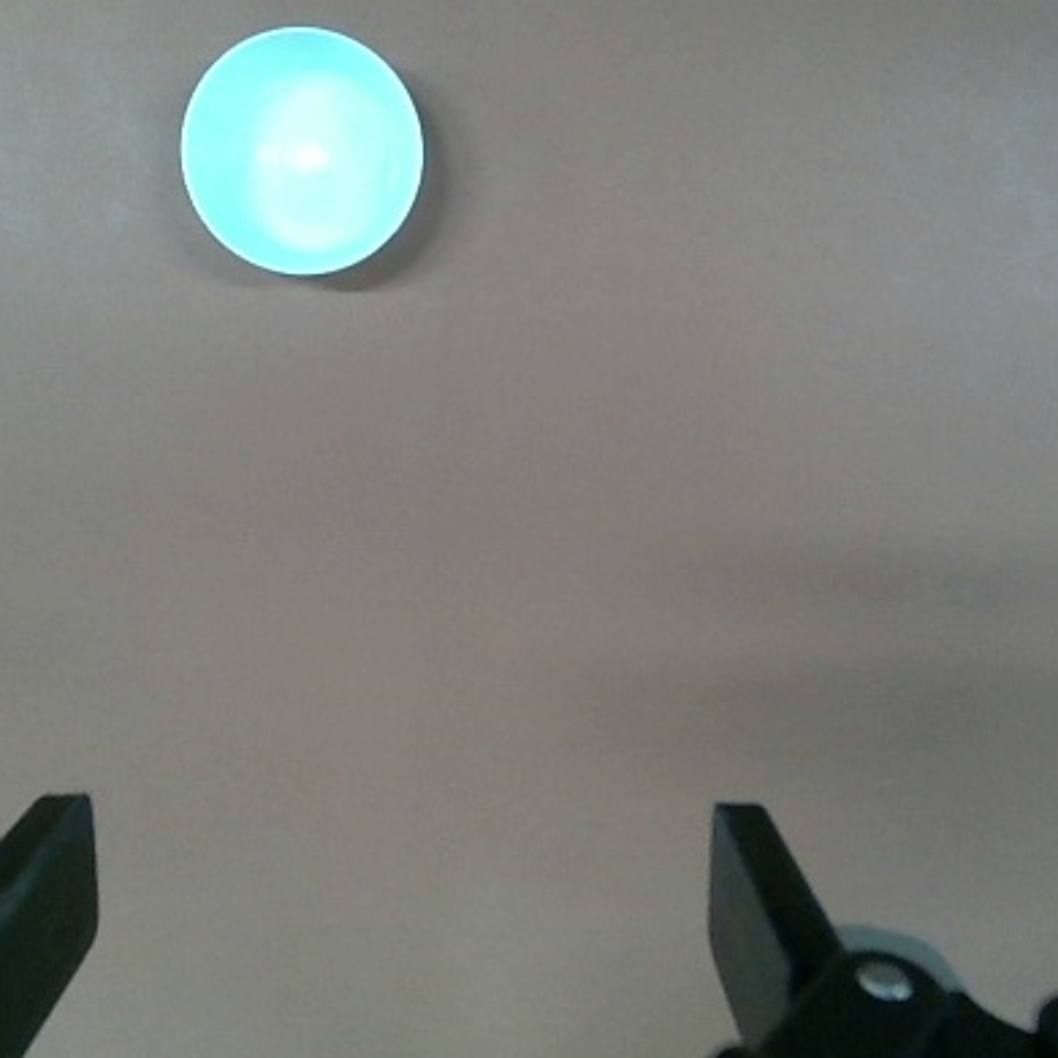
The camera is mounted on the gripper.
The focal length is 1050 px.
Give me the width of the blue bowl, please.
[A] 120 millimeters
[B] 61 millimeters
[A]
